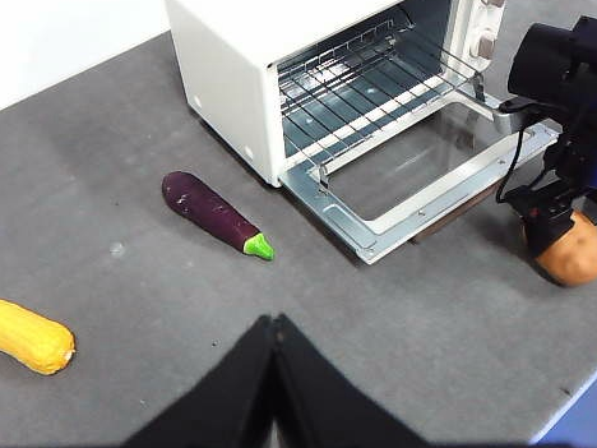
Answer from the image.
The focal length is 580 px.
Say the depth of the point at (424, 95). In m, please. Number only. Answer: 0.739
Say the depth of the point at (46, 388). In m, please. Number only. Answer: 0.554
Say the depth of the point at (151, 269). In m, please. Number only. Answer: 0.639
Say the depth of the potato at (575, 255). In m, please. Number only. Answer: 0.570
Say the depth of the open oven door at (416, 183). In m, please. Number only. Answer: 0.700
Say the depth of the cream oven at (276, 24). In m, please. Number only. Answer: 0.563
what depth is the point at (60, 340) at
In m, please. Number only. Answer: 0.549
